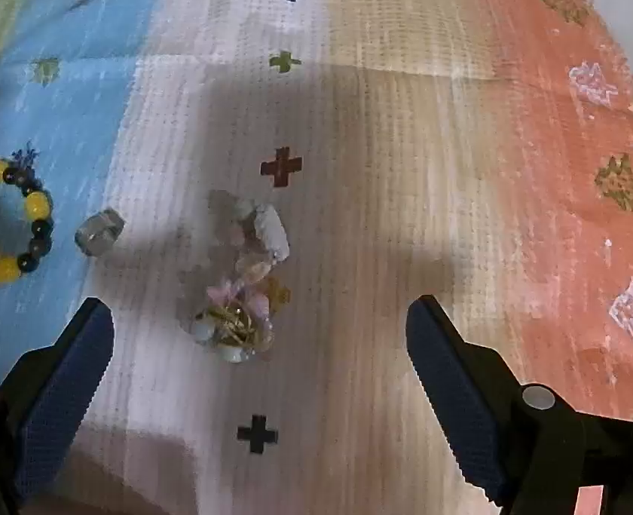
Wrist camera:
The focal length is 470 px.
How far is it from the spot at (581, 255) over to the spot at (612, 93) in inches? Return JSON.
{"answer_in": 4.4}
In this picture, how far from the camera is the spot at (239, 465) in inches? Return JSON.
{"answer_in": 6.5}
camera to the spot at (156, 180) distance pls
(Unit: inches) Return JSON.
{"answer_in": 7.8}
What's the camera depth reading for the spot at (581, 255) in inches? Return JSON.
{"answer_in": 7.8}
Of the two, the spot at (612, 93) and the spot at (424, 326), which is closest to the camera? Return JSON.
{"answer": "spot at (424, 326)"}
Tell me how far into the scene the spot at (113, 38) sits, measured from the camera. (Unit: inches) Return JSON.
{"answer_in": 8.7}
What is the distance between the spot at (424, 326) and the spot at (156, 180), measured point to point in inches? Return JSON.
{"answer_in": 5.5}
